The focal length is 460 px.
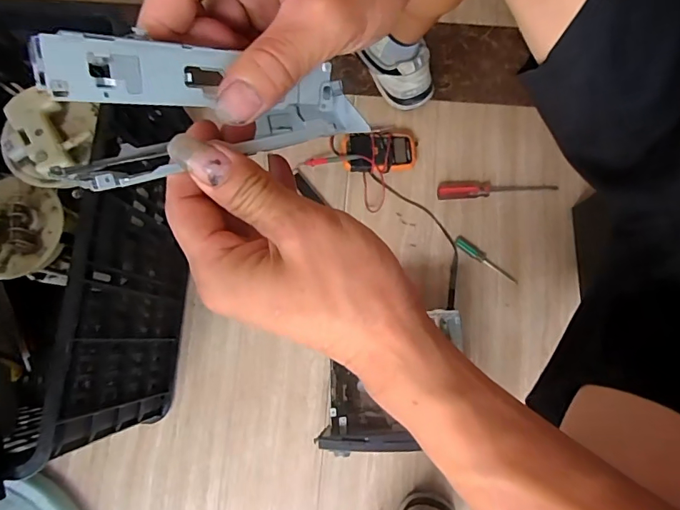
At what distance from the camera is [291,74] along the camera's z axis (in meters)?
0.21

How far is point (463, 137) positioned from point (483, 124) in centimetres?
4.2

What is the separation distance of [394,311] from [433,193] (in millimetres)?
585

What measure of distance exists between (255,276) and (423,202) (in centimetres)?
59.0

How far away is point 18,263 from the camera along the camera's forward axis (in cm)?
52.4

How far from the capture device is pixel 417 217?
0.74 meters

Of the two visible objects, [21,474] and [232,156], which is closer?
[232,156]

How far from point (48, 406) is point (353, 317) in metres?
0.38

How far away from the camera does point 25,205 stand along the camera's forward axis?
52.4 centimetres

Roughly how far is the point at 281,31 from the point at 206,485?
26.04 inches

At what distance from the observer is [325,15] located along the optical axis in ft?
0.64

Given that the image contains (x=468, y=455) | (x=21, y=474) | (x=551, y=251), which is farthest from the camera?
(x=551, y=251)

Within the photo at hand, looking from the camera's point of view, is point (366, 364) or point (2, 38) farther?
point (2, 38)

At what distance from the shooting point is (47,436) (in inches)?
16.84

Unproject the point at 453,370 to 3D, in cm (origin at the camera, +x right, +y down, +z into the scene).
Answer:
(5.0, 5.0, 19.9)

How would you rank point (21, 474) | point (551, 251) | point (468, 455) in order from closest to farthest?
point (468, 455)
point (21, 474)
point (551, 251)

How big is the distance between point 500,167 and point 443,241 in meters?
0.16

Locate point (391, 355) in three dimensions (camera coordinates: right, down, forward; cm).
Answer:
(2.2, 4.2, 19.2)

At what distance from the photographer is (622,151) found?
0.43 metres

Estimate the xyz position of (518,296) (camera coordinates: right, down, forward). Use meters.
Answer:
(0.283, 0.065, 0.710)

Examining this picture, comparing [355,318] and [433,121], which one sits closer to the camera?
[355,318]

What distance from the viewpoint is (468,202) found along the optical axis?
0.74 meters

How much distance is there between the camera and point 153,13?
19.6 centimetres
